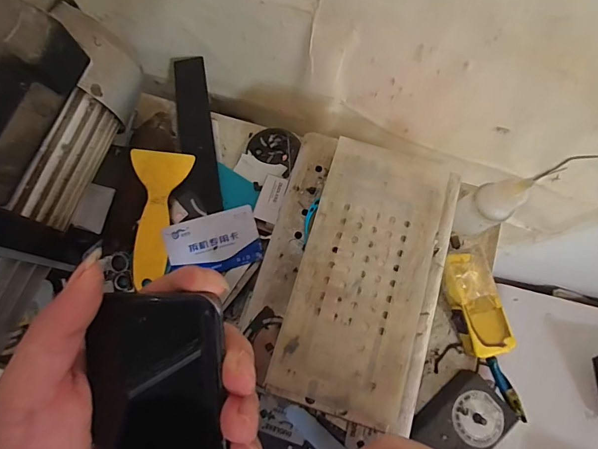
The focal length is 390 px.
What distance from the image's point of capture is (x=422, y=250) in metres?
0.256

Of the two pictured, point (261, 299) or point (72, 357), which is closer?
point (72, 357)

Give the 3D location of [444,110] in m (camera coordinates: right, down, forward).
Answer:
(0.149, -0.117, 0.403)

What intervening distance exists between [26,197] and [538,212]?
576 millimetres

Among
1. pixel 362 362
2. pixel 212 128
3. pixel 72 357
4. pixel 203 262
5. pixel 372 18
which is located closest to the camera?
pixel 72 357

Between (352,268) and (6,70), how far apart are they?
0.261m

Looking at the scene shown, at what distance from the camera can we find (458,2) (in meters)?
0.290

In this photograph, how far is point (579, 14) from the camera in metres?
0.268

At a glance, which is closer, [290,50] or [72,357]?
[72,357]

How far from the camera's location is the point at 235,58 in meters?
0.423

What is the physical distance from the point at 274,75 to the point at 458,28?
0.649 feet

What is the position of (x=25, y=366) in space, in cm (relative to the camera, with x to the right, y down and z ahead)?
(-11.2, 5.8, 15.7)

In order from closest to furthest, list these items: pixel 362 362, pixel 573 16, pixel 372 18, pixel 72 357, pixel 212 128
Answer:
pixel 72 357 → pixel 362 362 → pixel 573 16 → pixel 372 18 → pixel 212 128

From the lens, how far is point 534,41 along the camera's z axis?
0.299 m

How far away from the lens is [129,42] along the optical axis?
1.464ft

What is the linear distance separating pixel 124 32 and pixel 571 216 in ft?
1.988

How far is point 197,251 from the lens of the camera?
1.193ft

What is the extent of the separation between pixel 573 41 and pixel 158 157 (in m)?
0.347

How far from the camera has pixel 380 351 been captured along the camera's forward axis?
0.788ft

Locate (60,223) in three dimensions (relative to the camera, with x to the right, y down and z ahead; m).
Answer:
(-0.197, -0.001, 0.317)

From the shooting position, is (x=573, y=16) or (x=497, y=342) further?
(x=497, y=342)

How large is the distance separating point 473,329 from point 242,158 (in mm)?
269

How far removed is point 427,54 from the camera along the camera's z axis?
0.343 meters
